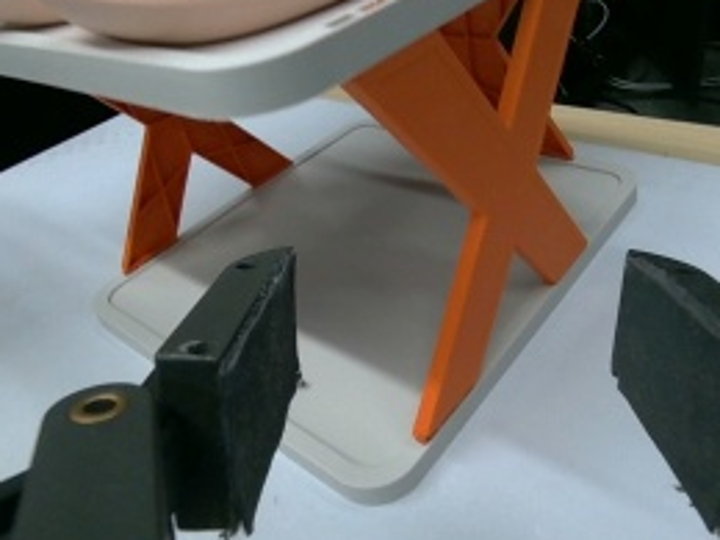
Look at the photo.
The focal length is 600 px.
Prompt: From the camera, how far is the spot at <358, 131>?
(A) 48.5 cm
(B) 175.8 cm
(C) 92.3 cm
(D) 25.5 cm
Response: A

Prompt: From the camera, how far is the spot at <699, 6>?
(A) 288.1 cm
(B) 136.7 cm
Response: B

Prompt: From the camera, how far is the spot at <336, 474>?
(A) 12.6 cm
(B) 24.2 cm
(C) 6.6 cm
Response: B

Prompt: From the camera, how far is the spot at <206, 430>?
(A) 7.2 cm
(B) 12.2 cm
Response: A

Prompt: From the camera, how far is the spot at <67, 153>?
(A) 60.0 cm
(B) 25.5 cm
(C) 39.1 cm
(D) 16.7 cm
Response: A

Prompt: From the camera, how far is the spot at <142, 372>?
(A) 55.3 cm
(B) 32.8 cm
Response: B

